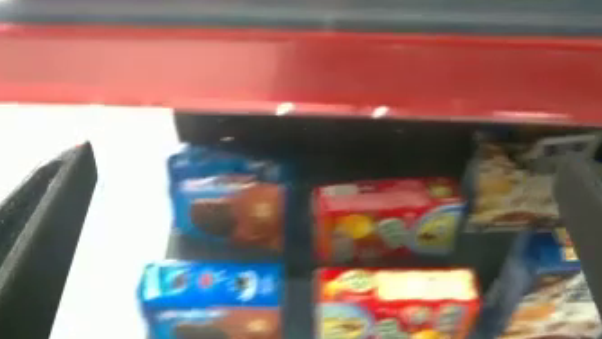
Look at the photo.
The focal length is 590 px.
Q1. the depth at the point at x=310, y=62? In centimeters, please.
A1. 28.4 centimeters

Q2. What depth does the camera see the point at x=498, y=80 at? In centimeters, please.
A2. 28.3 centimeters

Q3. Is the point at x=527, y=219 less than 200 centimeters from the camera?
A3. yes

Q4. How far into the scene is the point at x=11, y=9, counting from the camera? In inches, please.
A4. 11.2 inches

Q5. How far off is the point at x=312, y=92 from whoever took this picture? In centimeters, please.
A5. 29.1 centimeters

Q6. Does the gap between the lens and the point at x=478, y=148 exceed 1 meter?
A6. no

